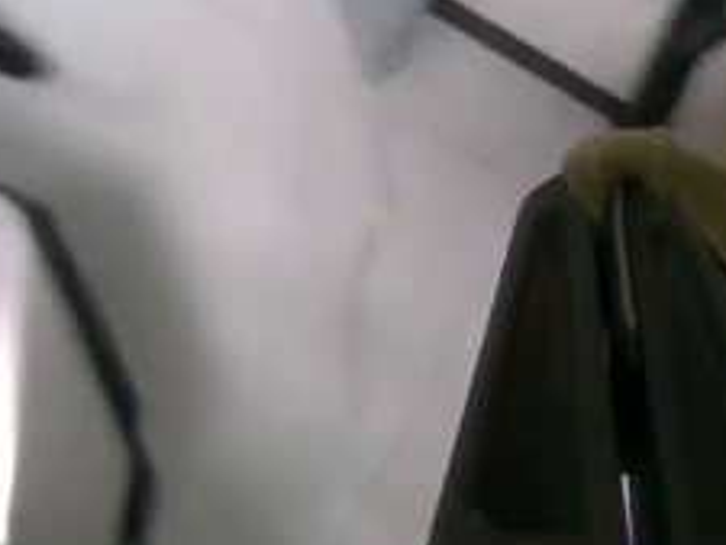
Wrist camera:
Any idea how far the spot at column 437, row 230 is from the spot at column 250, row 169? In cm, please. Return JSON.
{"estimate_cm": 15.6}
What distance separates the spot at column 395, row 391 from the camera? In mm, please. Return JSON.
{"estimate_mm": 850}
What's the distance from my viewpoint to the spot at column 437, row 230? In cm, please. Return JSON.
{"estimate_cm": 86.1}
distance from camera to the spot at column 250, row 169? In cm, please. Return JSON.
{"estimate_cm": 84.2}
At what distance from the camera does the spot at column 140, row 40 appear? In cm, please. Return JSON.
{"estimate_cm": 83.5}
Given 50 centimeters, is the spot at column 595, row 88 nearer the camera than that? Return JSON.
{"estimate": false}
